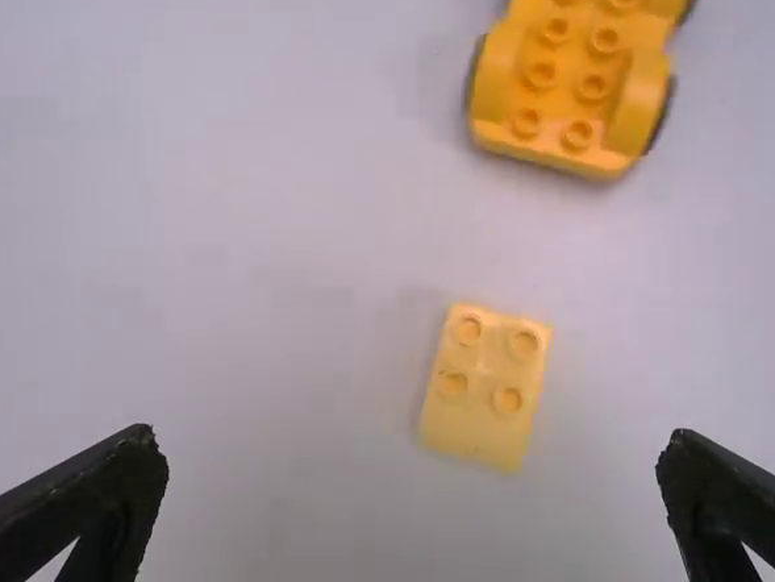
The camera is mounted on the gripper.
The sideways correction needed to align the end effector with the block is 1in to the right.
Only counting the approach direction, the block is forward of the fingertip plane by 2in.
